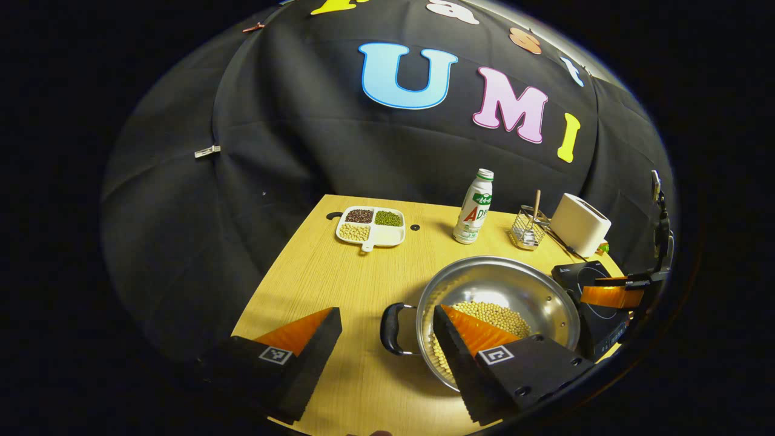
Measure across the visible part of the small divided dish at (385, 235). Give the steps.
Actual span ≈ 16.3 cm
Edges: (337, 227), (405, 231)
Span in the image = √((405 − 337)² + (231 − 227)²) = 68 px
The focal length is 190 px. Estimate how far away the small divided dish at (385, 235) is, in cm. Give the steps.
Distance = focal length × actual span ÷ span in the image = 190 × 16.3 ÷ 68 = 45.5 cm
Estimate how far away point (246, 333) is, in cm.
18.1
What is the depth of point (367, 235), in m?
0.431
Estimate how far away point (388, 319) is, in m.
0.193
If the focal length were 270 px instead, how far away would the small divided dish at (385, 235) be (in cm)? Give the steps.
Distance = focal length × actual span ÷ span in the image = 270 × 16.3 ÷ 68 = 64.7 cm
